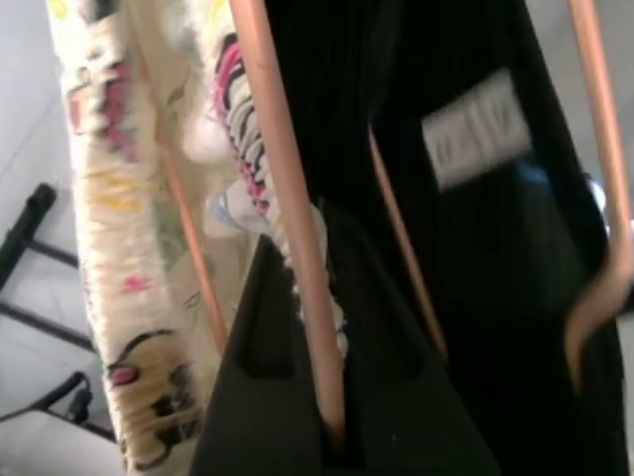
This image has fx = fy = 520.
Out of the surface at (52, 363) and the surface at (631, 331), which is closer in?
The surface at (52, 363) is closer to the camera.
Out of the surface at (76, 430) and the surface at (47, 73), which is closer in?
The surface at (76, 430) is closer to the camera.
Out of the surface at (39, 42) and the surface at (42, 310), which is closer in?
The surface at (42, 310) is closer to the camera.
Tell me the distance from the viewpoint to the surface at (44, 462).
Its depth is about 28.9 inches.
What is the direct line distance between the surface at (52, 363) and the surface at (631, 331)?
I get 50.9 inches.
